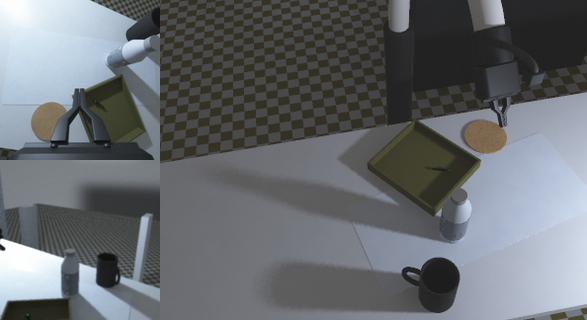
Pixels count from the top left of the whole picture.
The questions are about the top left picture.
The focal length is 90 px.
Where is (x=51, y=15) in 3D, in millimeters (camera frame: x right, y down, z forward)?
(-92, -208, 276)

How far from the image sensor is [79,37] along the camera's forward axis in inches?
11.57

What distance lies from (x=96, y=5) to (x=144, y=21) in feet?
0.56

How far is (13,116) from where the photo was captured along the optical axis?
0.813 ft

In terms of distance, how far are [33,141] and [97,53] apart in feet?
1.05

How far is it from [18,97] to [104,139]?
0.26 m

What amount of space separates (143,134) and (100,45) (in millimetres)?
342

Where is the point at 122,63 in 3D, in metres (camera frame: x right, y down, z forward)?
(0.117, -0.045, 0.247)

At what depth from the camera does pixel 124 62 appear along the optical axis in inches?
9.40

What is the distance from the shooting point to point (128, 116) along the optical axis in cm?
32.0

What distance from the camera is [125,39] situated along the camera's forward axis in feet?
1.10

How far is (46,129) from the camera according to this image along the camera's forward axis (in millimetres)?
261

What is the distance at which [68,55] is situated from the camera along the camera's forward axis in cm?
28.4

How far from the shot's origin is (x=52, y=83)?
271 mm

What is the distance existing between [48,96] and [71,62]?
0.407ft

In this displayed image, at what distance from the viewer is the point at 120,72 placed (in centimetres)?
32.3

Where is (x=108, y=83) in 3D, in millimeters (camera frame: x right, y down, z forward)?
(96, 10, 308)
